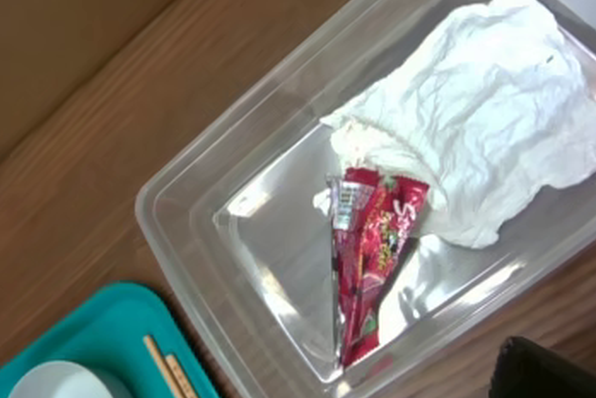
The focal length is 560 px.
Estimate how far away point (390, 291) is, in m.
0.400
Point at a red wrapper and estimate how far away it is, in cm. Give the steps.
Location: (378, 204)
Opposite edges: (341, 362), (382, 177)
Apparent size = √((382 - 341)² + (362 - 177)²) = 189 px
True size ≈ 12.8 cm
Depth = focal length × true size / apparent size = 560 × 12.8 / 189 = 37.9 cm
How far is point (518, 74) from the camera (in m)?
0.373
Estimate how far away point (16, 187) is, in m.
0.562
